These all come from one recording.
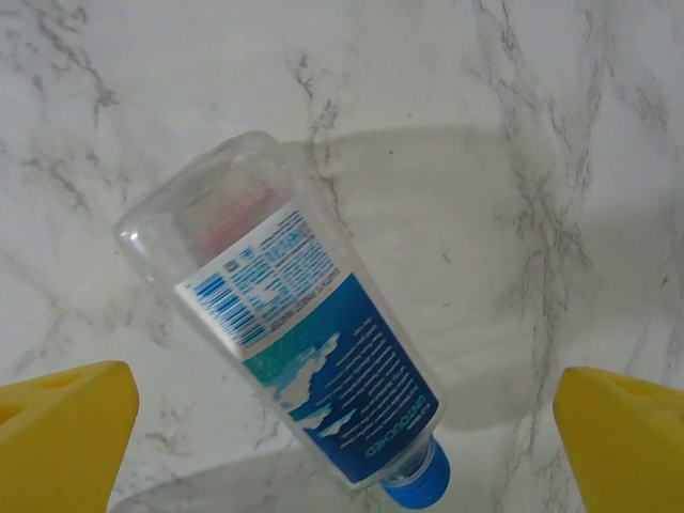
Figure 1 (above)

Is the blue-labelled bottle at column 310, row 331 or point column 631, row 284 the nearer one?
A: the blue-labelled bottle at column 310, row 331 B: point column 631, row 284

A

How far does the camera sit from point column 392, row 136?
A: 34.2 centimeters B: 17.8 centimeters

B

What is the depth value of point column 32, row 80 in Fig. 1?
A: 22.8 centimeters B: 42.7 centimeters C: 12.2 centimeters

C

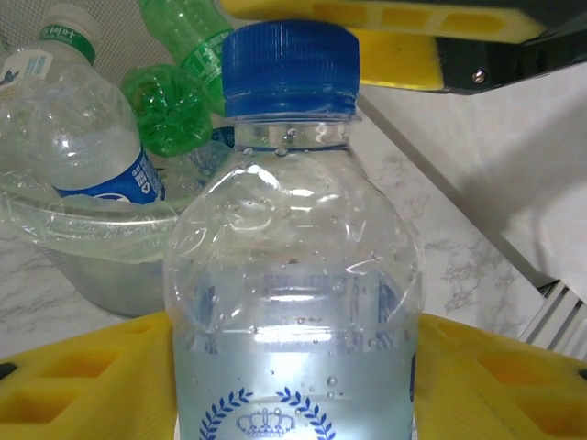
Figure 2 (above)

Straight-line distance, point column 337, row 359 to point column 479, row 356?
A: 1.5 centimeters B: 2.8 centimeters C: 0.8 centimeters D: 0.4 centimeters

B

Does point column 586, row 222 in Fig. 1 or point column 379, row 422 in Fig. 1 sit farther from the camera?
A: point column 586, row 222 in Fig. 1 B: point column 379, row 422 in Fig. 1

A

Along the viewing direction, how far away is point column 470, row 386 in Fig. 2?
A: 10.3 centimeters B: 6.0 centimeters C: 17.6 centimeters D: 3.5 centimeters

B

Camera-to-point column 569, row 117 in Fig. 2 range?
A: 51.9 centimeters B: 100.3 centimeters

A

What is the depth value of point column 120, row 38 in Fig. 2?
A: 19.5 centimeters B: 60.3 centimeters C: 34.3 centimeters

C

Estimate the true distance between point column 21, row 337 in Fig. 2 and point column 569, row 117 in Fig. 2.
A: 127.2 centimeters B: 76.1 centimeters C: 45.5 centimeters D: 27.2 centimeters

B

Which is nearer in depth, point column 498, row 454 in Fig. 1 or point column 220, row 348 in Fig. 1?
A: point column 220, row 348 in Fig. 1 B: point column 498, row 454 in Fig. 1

A

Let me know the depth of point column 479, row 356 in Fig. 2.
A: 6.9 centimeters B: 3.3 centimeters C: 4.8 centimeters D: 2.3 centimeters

A

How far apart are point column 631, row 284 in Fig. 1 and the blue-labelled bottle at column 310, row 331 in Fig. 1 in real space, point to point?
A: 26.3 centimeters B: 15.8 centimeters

A

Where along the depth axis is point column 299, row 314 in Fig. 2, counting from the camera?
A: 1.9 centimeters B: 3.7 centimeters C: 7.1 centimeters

C

